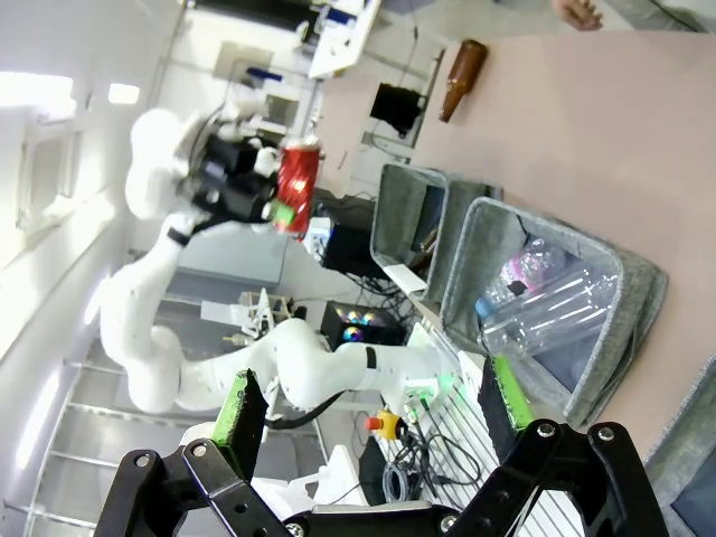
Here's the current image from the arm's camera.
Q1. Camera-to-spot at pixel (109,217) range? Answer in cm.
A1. 380.9 cm.

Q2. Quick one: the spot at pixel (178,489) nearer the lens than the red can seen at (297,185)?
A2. Yes.

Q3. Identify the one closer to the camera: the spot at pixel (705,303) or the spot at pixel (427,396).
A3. The spot at pixel (705,303).

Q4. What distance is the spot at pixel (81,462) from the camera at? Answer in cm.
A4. 249.0 cm.

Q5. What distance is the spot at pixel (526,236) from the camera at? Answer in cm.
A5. 58.6 cm.

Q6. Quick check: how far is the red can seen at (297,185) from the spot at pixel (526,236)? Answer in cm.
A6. 34.8 cm.

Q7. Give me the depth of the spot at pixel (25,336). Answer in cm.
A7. 214.5 cm.

